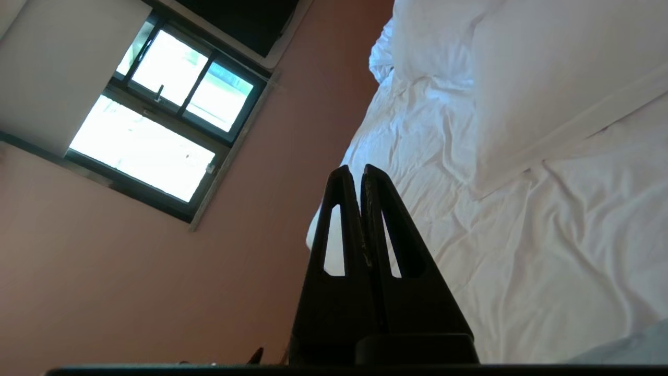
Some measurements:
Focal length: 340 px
Query: From the camera's point of view, which is nearer: pixel <206, 172> or pixel <575, 116>?
Result: pixel <575, 116>
Query: From the camera's point of view, which is nearer: pixel <317, 161> or pixel <167, 98>?
Result: pixel <167, 98>
Query: What's the camera depth reading for pixel <291, 151>? No need to be exact.
Result: 2.4 metres
Query: Estimate how far from the lens pixel <212, 127> is. No need to be exact.
Result: 2.2 metres
Query: Quick one: depth of pixel <115, 220>? No need to be exact.
Result: 2.1 metres
